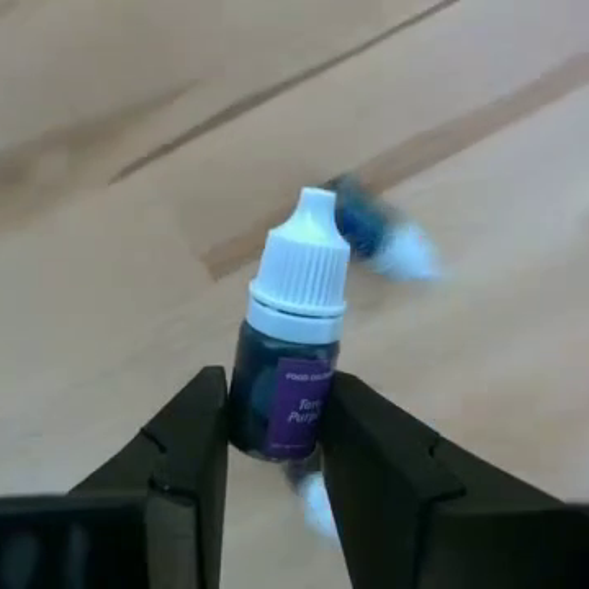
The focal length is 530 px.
| the small bottle at 296,292 aperture needed | 1.6 centimetres |
| the small bottle at 296,292 estimated length | 4.8 centimetres |
